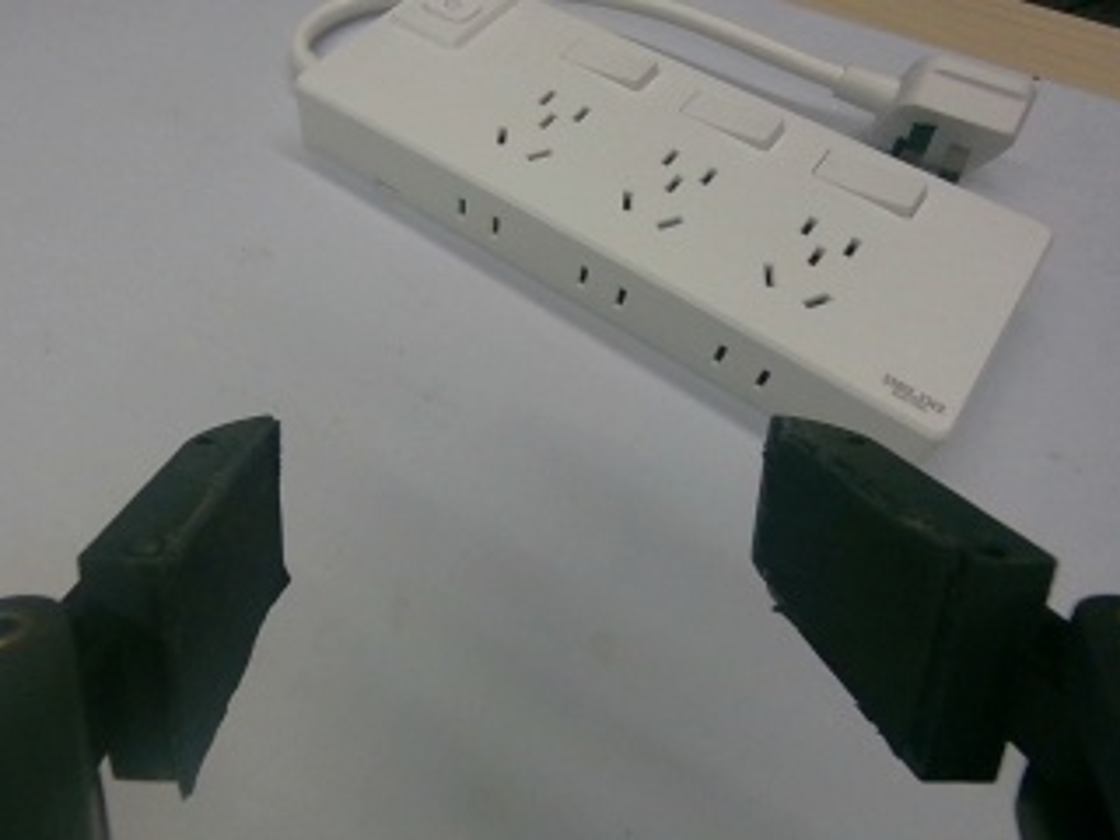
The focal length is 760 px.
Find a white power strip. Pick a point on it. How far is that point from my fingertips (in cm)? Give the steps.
Where the fingertips would meet: at (510, 463), depth ≈ 11.2 cm
White power strip: at (670, 211), depth ≈ 21.1 cm
Forward = object depth - fingertip depth = 21.1 - 11.2 = 9.9 cm
Right of the fingertips ≈ 5.2 cm
Down from the fingertips ≈ -6.4 cm
Distance = √(forward² + right² + down²) = √(9.9² + 5.2² + (-6.4)²) = 12.9 cm
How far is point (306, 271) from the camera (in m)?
0.23
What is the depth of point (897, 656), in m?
0.07
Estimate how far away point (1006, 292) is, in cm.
19.7
